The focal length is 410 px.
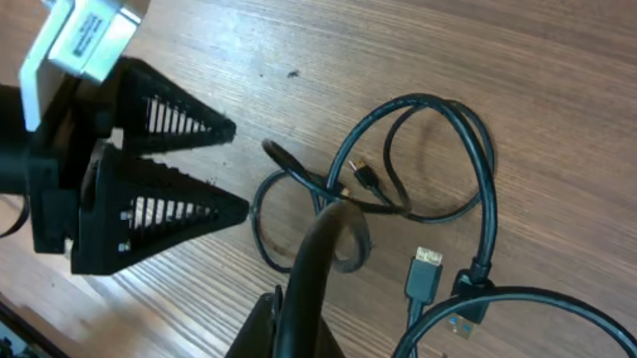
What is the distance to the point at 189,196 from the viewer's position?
191 mm

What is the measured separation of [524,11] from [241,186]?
29.5 centimetres

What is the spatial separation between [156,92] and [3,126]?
0.083 m

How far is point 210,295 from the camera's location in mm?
422

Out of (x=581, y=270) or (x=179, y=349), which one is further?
(x=179, y=349)

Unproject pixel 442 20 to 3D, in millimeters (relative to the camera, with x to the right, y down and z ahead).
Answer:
(108, -138, 358)

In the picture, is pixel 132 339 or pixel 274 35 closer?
pixel 274 35

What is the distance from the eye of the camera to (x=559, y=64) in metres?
0.333

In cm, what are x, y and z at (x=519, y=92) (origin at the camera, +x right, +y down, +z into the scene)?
(16.3, -7.1, 34.1)

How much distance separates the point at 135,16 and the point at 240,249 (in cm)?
28.9

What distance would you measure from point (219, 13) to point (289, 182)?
0.199 m

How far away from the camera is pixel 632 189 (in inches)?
12.58

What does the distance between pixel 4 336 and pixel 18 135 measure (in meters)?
0.440

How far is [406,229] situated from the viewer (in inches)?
14.41

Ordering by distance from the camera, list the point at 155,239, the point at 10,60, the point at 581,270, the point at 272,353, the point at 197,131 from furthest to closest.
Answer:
the point at 10,60 → the point at 581,270 → the point at 197,131 → the point at 155,239 → the point at 272,353

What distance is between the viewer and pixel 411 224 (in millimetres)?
365

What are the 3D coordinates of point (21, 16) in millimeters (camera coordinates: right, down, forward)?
(-402, -220, 510)

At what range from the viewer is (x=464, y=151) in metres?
0.353

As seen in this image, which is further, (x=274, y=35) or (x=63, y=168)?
(x=274, y=35)

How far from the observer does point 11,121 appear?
17.7 centimetres

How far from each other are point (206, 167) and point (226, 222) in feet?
0.744

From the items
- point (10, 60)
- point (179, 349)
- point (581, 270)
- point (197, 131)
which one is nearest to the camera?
point (197, 131)

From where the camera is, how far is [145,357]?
1.464ft
